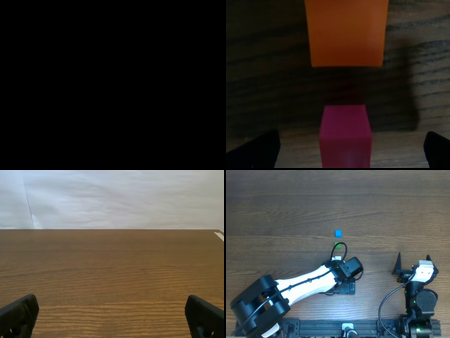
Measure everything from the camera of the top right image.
| camera depth of the magenta cube at (345, 135) | 7.0 centimeters |
| the orange cube at (347, 32) range from camera | 5.0 centimeters |
